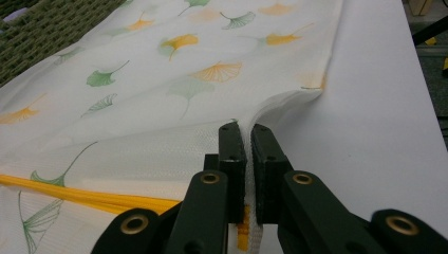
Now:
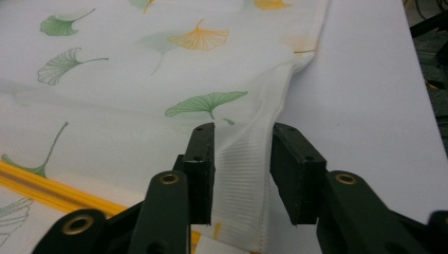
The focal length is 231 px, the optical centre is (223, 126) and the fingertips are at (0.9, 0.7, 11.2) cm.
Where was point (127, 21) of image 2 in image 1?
[155, 68]
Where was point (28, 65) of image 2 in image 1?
[74, 112]
